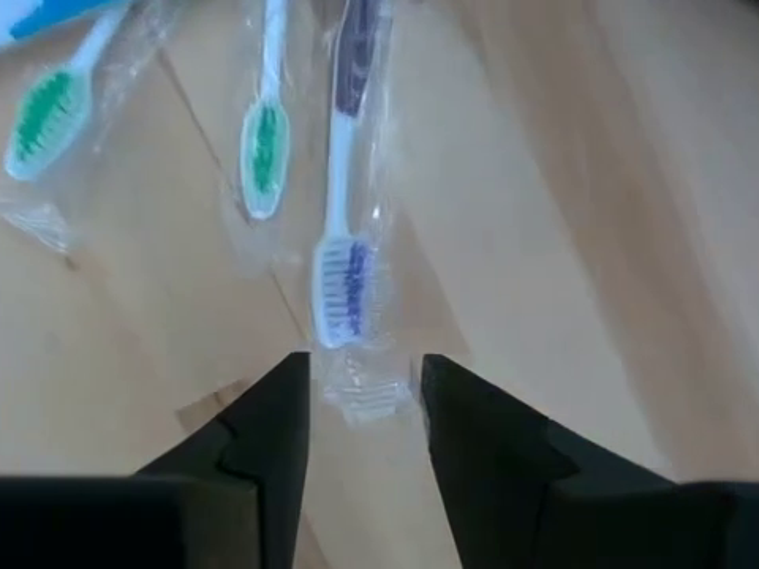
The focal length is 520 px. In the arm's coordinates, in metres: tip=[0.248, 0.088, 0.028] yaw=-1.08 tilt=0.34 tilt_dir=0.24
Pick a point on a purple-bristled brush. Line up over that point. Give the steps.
Purple-bristled brush: pixel (342, 285)
Spot straight below the gripper: (342, 346)
Offset right in the image ~ -0.001 m
Offset up in the image ~ 0.017 m
Image right, in the arm's axes = (cos(yaw), sin(yaw)) = (cos(-1.08), sin(-1.08)) = (0.471, -0.882)
Image up, in the arm's axes = (-sin(yaw), cos(yaw)) = (0.882, 0.471)
Move = offset right * image right + offset up * image up = -0.001 * (0.471, -0.882) + 0.017 * (0.882, 0.471) = (0.015, 0.009) m
Target = tip + move = (0.248, 0.088) + (0.015, 0.009) = (0.263, 0.097) m
Distance to move = sqrt(0.015**2 + 0.009**2) = 0.017 m
Lined up to begin with (within 0.02 m)? 0.017 < 0.02, so yes
